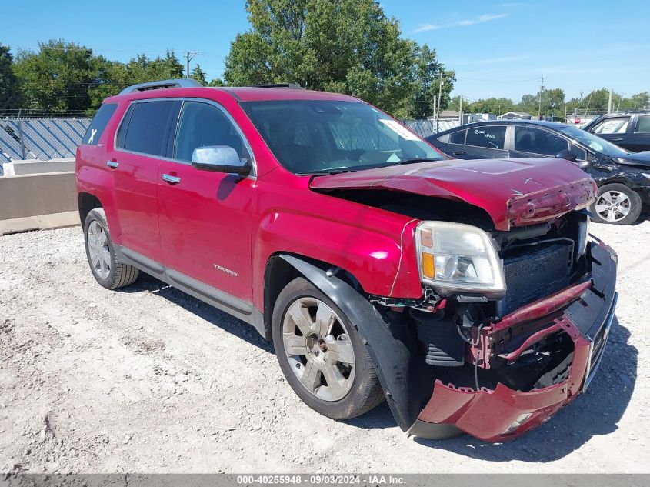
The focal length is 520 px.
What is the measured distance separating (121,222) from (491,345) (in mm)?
3744

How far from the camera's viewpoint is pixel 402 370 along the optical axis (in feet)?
8.55

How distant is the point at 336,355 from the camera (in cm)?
294

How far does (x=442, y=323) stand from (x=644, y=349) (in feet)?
7.97

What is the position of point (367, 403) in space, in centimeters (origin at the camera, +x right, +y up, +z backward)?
(23, -88, -287)

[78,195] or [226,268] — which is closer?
[226,268]

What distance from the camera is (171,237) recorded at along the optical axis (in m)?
4.18

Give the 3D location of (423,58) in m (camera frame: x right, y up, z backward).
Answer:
(13.03, 24.54, -69.19)

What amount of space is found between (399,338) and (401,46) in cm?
3549

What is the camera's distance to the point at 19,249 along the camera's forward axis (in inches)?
292

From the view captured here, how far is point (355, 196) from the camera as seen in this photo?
2.90m

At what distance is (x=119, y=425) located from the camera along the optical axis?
3150 millimetres

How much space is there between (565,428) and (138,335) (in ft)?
11.0

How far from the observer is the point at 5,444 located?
9.75 ft

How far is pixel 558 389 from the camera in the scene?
2.52 meters

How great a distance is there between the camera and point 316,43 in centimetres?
3247

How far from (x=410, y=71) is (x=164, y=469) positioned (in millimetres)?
36011

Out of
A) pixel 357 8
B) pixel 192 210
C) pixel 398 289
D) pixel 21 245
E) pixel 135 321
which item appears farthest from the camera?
pixel 357 8

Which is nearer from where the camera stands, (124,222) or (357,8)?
(124,222)

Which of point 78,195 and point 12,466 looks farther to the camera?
point 78,195

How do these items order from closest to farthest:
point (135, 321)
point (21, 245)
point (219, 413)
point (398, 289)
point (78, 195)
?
point (398, 289) < point (219, 413) < point (135, 321) < point (78, 195) < point (21, 245)

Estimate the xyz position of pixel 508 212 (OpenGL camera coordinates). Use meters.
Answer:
(0.85, 0.14, -2.43)

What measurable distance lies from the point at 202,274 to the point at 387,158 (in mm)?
1624
